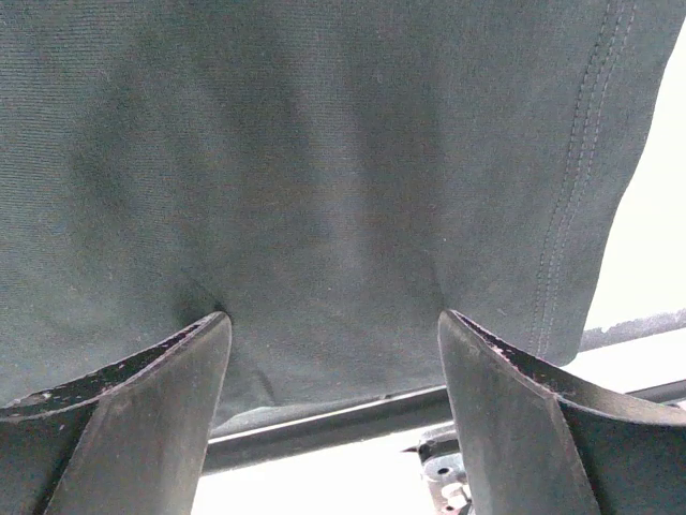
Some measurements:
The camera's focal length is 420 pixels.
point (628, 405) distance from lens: 7.1 cm
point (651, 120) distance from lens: 12.1 cm
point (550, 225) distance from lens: 14.0 cm
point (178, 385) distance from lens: 10.2 cm
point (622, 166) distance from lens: 12.9 cm
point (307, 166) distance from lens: 12.1 cm
